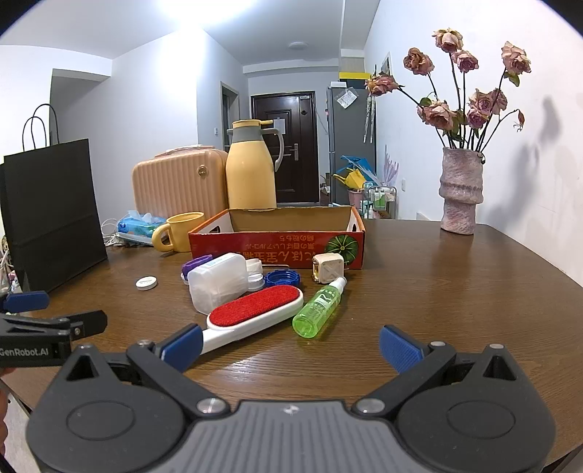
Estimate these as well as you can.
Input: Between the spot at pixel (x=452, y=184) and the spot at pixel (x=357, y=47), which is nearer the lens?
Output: the spot at pixel (x=452, y=184)
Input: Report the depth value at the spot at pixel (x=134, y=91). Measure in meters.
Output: 2.44 meters
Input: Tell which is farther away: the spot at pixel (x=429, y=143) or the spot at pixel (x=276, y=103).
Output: the spot at pixel (x=276, y=103)
